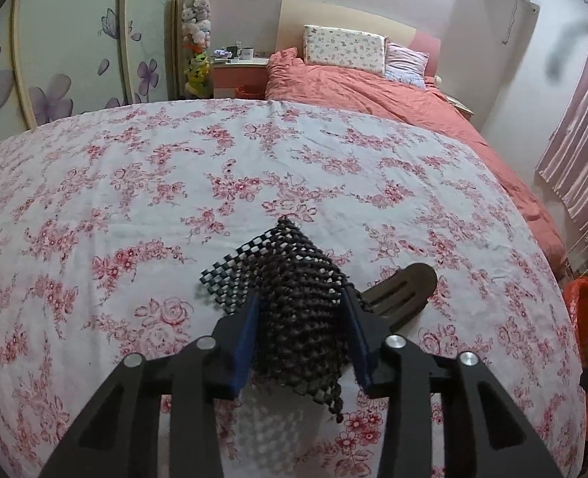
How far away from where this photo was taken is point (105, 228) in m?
0.153

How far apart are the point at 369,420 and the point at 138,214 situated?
20.3 cm

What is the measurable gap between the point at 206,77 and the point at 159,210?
1.993 metres

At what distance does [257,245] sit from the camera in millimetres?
148

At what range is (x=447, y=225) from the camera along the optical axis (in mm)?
203

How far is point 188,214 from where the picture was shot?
0.172 meters

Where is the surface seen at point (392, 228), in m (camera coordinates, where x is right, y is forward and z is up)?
(0.079, 0.190, 0.008)

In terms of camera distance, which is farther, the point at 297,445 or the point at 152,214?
the point at 152,214

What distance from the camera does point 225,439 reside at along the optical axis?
88 mm

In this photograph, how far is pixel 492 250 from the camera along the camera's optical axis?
0.192 metres

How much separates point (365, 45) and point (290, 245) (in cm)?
207.7

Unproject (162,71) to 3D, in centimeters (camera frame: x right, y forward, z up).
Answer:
(-102.5, 141.1, 127.4)

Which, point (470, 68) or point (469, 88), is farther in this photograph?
point (469, 88)

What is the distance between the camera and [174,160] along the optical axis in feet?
0.694

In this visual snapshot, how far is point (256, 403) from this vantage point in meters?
0.103

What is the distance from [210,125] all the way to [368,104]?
111.9cm

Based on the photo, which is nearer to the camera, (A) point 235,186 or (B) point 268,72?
(A) point 235,186

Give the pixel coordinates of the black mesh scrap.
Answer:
(298, 296)
